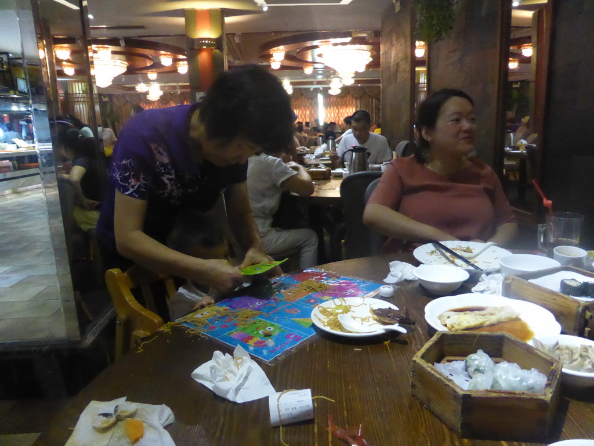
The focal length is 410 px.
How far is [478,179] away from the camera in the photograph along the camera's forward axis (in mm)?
2055

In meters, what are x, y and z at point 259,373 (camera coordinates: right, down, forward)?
(-0.08, 0.32, 0.87)

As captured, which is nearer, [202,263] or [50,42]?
[202,263]

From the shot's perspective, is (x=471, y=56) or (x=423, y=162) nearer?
(x=423, y=162)

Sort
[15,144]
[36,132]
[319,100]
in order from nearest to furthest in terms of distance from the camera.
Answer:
[36,132]
[15,144]
[319,100]

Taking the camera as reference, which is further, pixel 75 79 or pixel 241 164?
pixel 75 79

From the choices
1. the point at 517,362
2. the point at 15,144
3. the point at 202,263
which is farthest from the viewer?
the point at 15,144

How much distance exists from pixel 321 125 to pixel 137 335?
17437 millimetres

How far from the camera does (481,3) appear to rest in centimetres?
330

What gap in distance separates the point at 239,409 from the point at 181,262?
27.3 inches

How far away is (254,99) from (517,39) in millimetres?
2528

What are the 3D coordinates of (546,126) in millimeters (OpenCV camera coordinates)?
(1552, -597, 2578)

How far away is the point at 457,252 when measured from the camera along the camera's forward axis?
63.4 inches

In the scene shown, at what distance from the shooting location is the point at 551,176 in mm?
2594

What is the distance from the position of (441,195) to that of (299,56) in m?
7.97

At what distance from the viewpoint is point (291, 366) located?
92 centimetres

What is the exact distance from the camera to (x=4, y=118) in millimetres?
2441

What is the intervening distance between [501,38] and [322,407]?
3.18m

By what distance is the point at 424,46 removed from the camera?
481 cm

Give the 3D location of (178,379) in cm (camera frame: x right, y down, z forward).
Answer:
(-25, 33, 88)

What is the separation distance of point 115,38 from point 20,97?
694 centimetres

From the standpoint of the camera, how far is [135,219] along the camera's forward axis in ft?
4.65

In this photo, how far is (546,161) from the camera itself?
263cm
